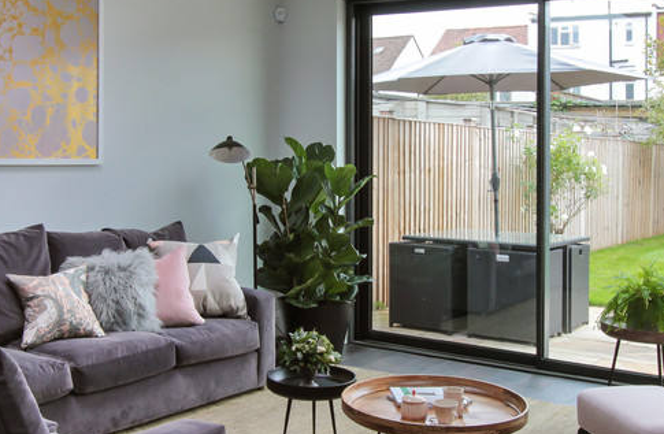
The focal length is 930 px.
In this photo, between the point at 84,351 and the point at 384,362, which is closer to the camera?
the point at 84,351

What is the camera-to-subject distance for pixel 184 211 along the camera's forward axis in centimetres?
611

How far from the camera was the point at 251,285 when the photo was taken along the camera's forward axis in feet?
21.8

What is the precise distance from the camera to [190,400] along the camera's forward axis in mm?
4864

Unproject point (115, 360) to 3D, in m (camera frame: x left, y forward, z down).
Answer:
(1.01, 4.29, 0.67)

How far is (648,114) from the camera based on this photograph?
5668 millimetres

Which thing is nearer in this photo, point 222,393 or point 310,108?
point 222,393

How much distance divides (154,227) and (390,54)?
2.13 meters

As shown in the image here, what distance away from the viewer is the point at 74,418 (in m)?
4.16

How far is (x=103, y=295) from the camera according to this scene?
4.71 metres

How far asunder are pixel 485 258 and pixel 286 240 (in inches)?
53.3

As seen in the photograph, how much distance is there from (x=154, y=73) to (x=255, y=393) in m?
2.10

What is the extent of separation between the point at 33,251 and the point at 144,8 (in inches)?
71.0

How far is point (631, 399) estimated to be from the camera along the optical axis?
155 inches

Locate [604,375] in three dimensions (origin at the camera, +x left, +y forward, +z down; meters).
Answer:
(-1.68, 5.76, 0.98)

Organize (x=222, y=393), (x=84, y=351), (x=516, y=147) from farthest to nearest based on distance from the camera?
1. (x=516, y=147)
2. (x=222, y=393)
3. (x=84, y=351)

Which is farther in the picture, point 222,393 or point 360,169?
point 360,169

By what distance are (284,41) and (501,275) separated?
7.62 ft

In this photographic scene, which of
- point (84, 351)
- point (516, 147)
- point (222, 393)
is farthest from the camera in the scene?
point (516, 147)

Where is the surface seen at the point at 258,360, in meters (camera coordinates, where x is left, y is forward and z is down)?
(0.43, 5.33, 0.83)

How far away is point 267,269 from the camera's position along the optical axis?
6144 millimetres

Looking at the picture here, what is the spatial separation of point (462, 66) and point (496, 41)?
0.27m

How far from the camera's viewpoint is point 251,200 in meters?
6.55
